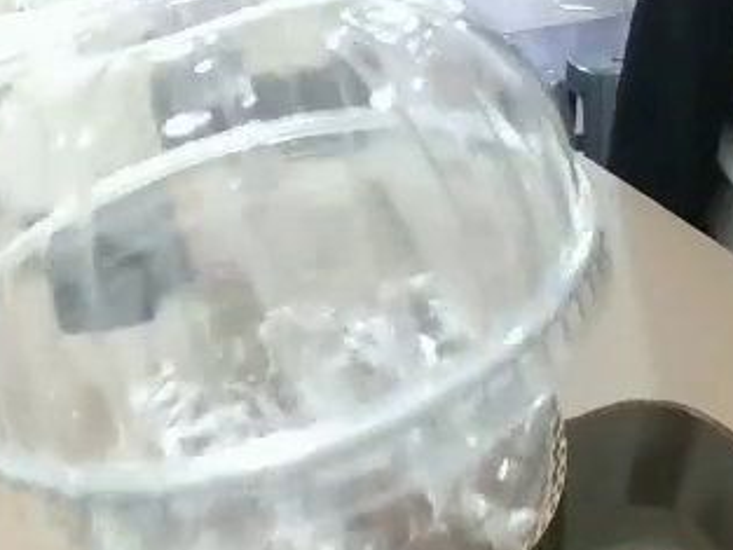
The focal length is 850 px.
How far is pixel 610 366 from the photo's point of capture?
1.064 feet

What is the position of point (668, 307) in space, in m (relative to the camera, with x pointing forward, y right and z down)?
(0.353, 0.131, 0.014)

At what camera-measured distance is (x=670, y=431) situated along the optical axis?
0.817 ft

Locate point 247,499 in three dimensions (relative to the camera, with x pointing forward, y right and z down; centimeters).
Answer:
(7.6, -1.1, 2.1)

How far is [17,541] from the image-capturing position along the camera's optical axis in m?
0.298

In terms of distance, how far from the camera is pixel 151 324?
0.270 ft

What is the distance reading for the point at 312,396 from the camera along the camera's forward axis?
76mm

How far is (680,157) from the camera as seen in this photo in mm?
460

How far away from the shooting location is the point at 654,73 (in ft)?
1.489

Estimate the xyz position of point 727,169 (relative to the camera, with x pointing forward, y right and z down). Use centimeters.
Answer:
(45.8, 20.7, -6.3)

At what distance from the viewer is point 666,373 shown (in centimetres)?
31.3

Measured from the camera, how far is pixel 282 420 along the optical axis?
0.077 meters
